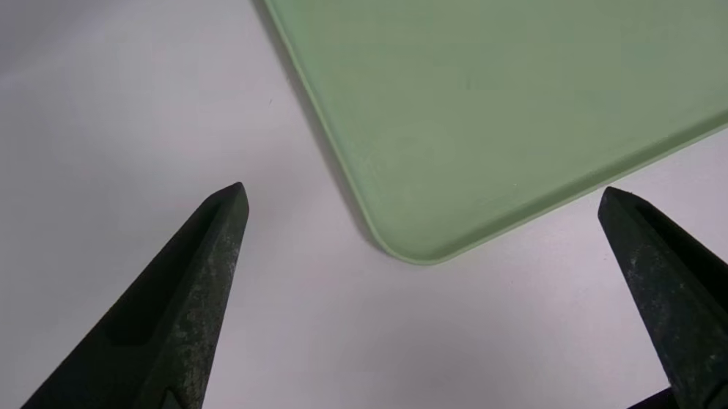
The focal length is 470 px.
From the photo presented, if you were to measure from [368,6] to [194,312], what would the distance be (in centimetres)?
23.5

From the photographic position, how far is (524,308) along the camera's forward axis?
0.286 metres

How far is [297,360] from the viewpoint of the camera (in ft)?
0.932

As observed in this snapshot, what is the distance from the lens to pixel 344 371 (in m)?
0.285

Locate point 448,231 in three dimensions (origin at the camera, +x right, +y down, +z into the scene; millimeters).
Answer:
(51, 16, 282)

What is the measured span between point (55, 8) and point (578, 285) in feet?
1.140

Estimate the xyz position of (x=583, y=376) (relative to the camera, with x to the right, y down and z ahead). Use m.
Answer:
(0.139, 0.109, 0.288)

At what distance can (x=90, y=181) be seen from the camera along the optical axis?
27.9 cm

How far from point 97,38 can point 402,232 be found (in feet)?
0.679

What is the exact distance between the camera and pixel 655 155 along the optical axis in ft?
0.928

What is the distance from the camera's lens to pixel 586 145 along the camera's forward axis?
0.282 meters

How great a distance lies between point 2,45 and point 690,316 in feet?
1.131

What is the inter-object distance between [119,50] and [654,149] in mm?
323

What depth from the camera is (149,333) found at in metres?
0.079

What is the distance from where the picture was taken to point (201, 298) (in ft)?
0.304

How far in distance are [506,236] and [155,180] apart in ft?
0.692

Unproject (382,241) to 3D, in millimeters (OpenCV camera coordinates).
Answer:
(11, 22, 278)

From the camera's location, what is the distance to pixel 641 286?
0.333ft
